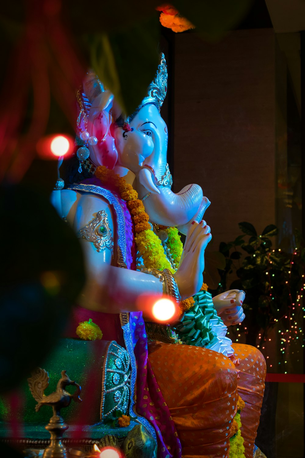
Planning a pinch grasp: is the pink fabric at (x=140, y=350) narrower than the 31 centimeters finger gap?
Answer: Yep.
The green ribbon garland at (x=199, y=322) width? Round it.
Answer: 10 centimeters.
